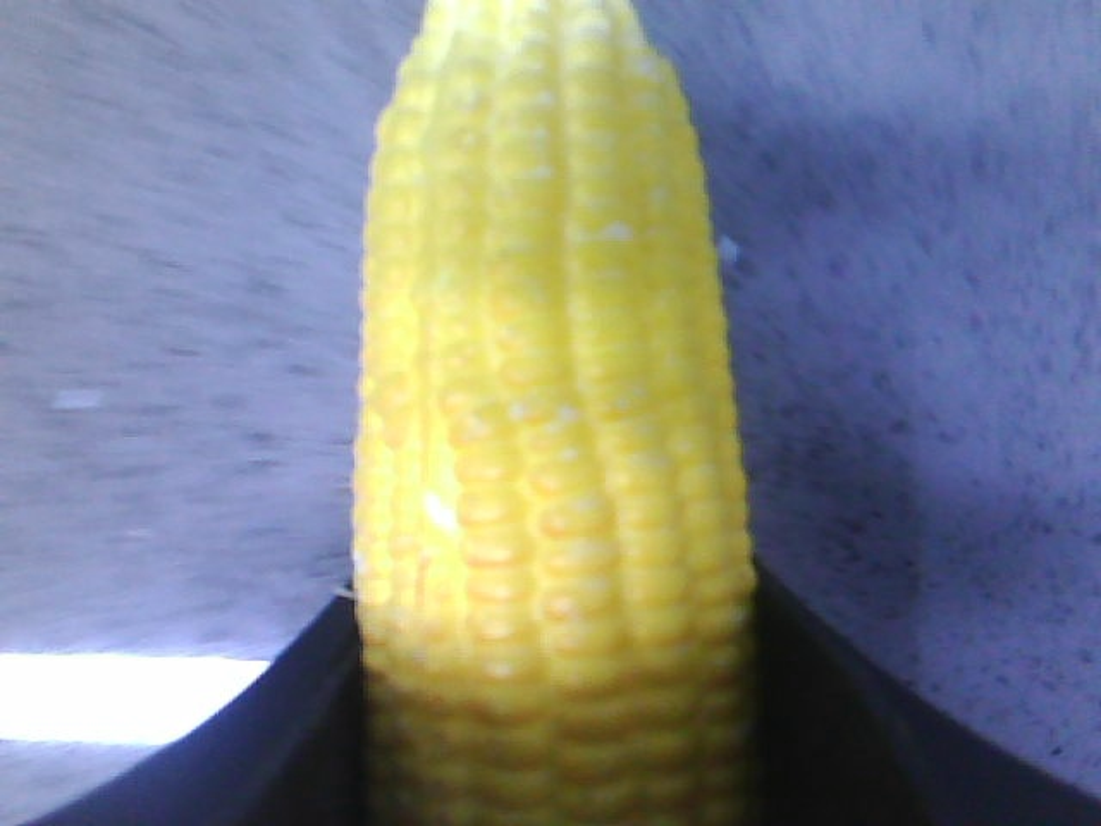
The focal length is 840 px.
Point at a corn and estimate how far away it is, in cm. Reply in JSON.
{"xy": [556, 580], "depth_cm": 7.8}
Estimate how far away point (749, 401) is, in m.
0.183
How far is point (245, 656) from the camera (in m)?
0.176
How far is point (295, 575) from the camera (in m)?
0.178
